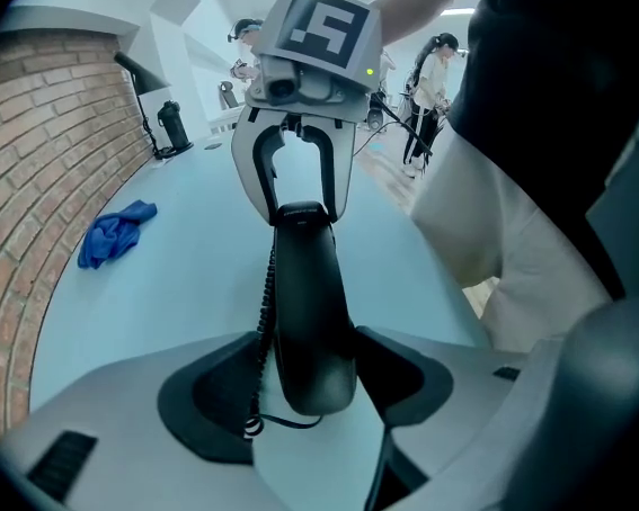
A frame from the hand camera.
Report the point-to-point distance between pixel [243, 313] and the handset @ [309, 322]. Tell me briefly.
roughly 0.095 m
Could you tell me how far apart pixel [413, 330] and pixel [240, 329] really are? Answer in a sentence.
I'd say 0.164 m.
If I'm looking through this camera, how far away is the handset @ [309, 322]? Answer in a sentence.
The handset @ [309, 322] sits about 0.094 m away.
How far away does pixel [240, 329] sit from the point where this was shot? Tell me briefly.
0.147 m, roughly.
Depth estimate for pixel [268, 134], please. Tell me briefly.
Maybe 0.128 m.
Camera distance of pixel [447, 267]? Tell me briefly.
About 0.188 m.
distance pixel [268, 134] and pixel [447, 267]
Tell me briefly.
~0.247 m
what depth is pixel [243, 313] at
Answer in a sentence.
It's about 0.156 m away.
